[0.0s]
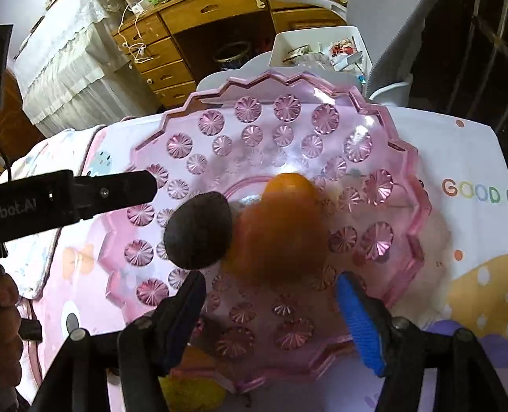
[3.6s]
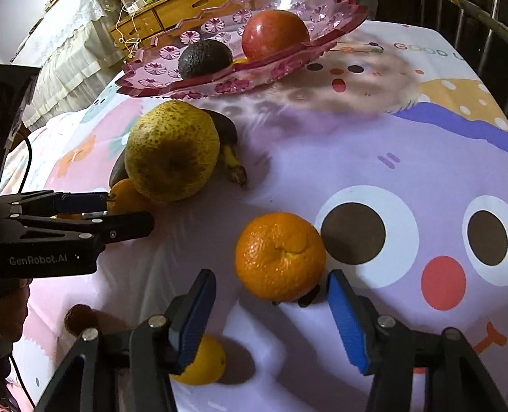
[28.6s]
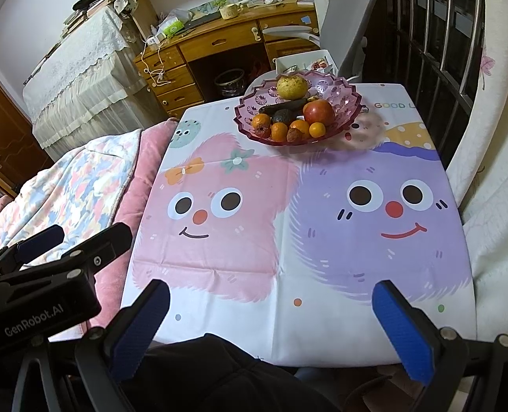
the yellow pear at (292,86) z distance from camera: 497 millimeters
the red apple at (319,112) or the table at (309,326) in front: the table
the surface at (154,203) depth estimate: 540 millimeters
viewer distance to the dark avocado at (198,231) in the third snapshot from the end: 181 millimeters
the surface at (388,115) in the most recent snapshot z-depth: 473 millimeters
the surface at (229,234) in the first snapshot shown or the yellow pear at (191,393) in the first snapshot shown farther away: the surface at (229,234) in the first snapshot shown
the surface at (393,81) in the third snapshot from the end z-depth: 320 millimeters
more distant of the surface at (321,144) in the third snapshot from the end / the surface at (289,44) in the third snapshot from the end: the surface at (289,44) in the third snapshot from the end
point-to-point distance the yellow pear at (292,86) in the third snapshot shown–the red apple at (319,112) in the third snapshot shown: 114 millimeters
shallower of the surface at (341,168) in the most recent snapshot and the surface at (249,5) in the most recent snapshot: the surface at (341,168) in the most recent snapshot
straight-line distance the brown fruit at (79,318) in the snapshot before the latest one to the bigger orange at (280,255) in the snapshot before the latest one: 167 millimeters
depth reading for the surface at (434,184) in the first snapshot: 192 millimeters
